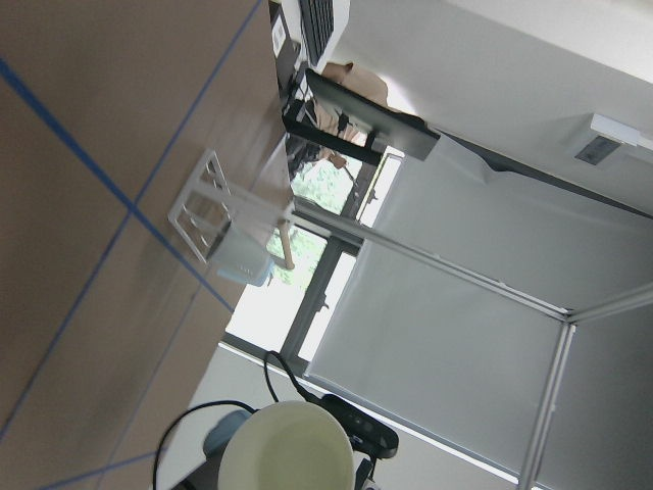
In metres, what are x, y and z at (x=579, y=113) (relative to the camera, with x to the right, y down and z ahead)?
(1.302, -0.692, 2.448)

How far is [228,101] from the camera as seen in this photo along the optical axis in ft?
2.560

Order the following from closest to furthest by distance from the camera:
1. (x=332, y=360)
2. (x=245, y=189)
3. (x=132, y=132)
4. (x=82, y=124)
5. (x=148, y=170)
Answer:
(x=82, y=124)
(x=132, y=132)
(x=148, y=170)
(x=245, y=189)
(x=332, y=360)

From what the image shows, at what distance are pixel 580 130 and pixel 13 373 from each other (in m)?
2.762

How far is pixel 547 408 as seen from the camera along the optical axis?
1323 millimetres

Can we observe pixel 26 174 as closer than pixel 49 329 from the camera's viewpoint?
Yes

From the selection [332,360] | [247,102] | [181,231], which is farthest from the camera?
[332,360]

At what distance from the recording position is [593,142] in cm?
258.7

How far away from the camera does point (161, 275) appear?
80.7 centimetres

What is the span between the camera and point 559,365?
4.456 feet

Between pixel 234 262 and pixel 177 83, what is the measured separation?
0.906ft

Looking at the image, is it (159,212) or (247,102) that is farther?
(247,102)

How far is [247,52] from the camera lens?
2.545 feet

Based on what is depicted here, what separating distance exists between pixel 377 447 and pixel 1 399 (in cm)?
42.5

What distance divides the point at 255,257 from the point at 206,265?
29.2 cm

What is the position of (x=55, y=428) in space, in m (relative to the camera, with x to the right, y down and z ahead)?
(-0.386, 0.257, 0.673)

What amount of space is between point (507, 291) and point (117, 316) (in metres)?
1.099

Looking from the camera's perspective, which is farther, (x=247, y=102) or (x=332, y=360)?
(x=332, y=360)

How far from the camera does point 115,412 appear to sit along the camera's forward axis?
0.860m

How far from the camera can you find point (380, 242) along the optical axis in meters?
1.462

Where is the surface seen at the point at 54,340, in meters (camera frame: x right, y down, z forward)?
(-0.336, 0.114, 0.584)

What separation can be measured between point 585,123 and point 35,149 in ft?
8.801

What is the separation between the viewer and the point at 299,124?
126.9 centimetres
